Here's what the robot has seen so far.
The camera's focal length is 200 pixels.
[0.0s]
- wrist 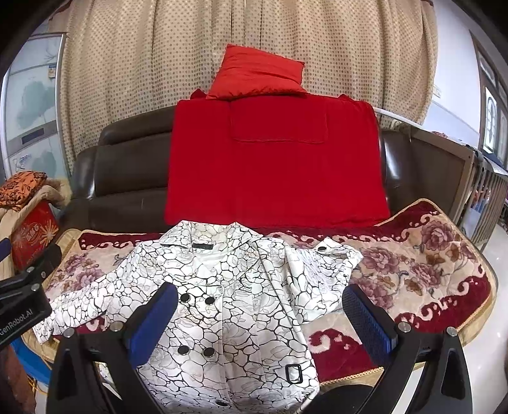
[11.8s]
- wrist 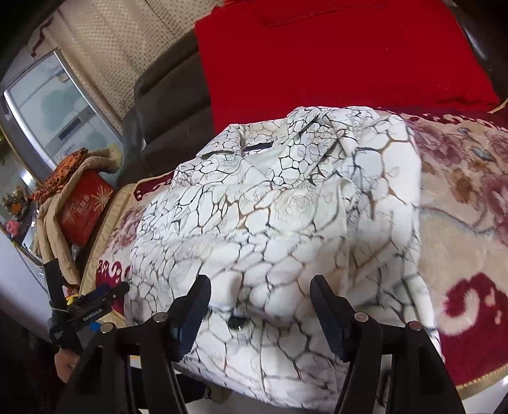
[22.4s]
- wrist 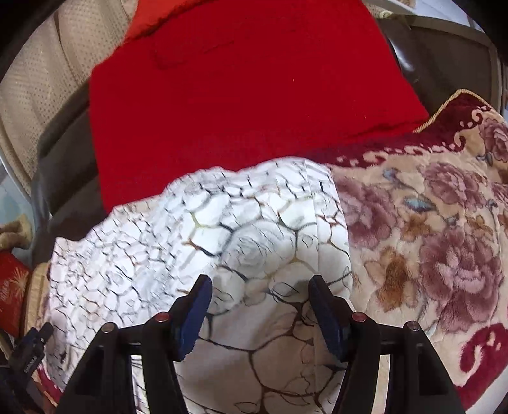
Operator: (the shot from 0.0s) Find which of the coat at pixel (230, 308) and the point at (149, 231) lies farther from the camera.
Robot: the point at (149, 231)
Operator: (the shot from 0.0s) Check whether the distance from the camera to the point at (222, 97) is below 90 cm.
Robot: yes
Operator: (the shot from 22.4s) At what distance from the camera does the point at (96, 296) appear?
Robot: About 17.8 cm from the camera.
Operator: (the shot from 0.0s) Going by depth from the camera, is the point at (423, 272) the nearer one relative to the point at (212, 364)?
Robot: no
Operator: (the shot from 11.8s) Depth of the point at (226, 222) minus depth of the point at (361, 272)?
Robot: 12.1 cm more distance.
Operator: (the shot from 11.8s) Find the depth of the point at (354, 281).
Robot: The point at (354, 281) sits about 12.4 cm away.
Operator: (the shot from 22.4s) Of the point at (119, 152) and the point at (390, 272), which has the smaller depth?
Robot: The point at (390, 272) sits closer.
